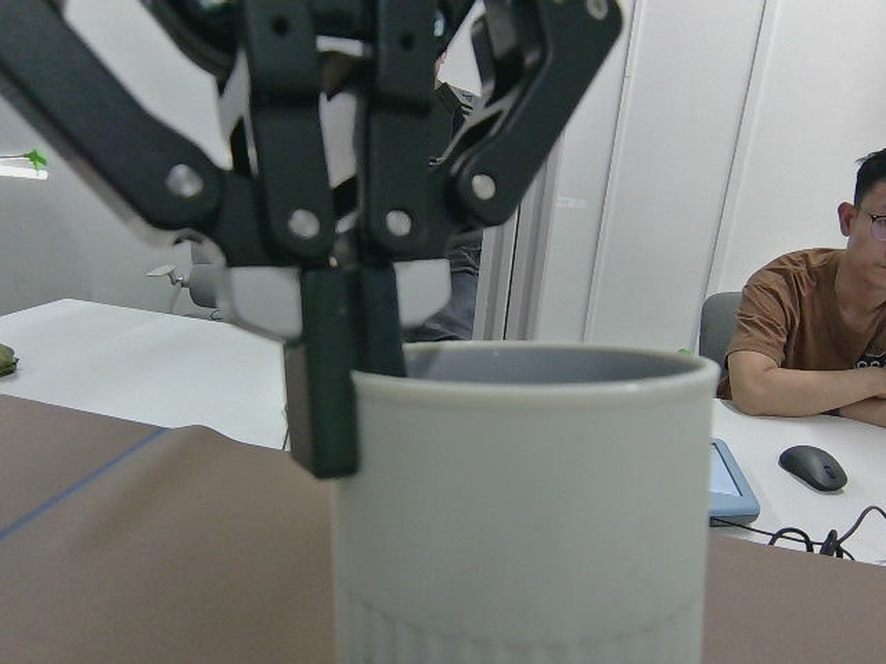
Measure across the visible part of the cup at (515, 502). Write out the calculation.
True size ≈ 7.1 cm
Opposite edges: (332, 502), (706, 502)
Apparent size = 706 − 332 = 374 px
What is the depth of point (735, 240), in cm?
235.9
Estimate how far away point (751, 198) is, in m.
2.31
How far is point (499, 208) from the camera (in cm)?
13.3
